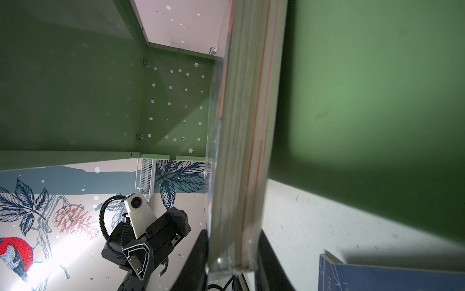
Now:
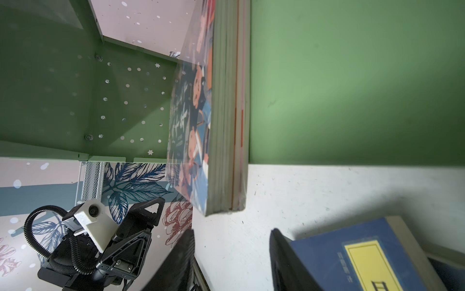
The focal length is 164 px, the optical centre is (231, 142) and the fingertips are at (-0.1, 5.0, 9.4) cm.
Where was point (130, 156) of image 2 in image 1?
[173, 154]
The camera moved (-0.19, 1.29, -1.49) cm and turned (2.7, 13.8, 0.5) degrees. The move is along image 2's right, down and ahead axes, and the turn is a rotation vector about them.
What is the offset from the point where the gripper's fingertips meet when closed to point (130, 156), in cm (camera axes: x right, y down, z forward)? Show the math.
Same point in image 1: (173, 154)
Lens distortion: small
Corrected for the turn = (173, 154) rotated by (-2.7, -13.8, -0.5) degrees = (123, 165)
Parallax in y = 165 - 156 = 9 px, too small to triangulate
Depth ≈ 28.6 cm
Right of the camera ≈ -17.8 cm
Down from the camera ≈ 2.3 cm
From the fingertips = (right, down, depth) - fingertips = (-17.8, 2.3, 28.6) - (-0.1, 5.0, 9.4) = (-17.7, -2.7, 19.2) cm
Between the fingers? no
